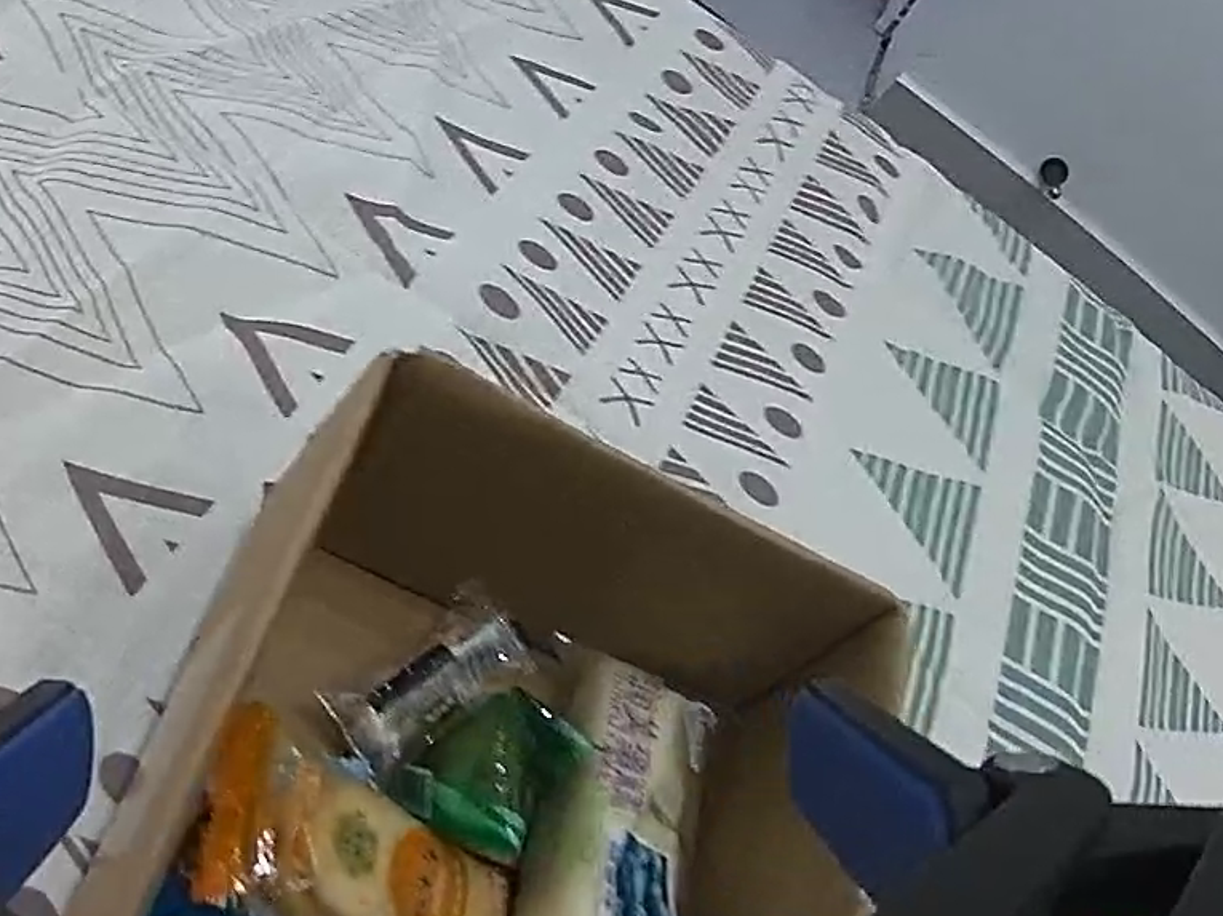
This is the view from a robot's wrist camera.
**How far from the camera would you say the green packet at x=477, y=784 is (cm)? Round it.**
Approximately 27 cm.

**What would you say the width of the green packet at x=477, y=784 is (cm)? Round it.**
Maybe 3 cm.

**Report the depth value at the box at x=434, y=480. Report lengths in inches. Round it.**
Somewhere near 12 in.

